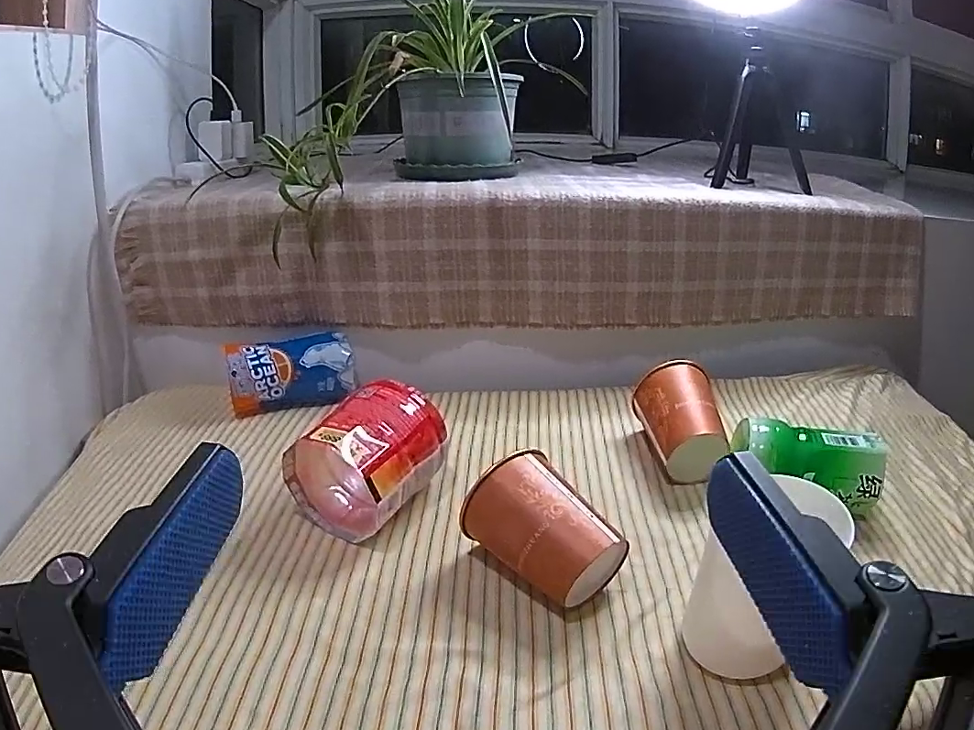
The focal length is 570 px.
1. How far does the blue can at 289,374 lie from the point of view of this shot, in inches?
19.1
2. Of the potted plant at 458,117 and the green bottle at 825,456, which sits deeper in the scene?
potted plant
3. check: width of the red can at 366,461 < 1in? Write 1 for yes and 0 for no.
0
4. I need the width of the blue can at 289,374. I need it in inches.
2.5
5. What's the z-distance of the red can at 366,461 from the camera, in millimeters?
321
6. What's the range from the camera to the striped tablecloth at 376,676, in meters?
0.237
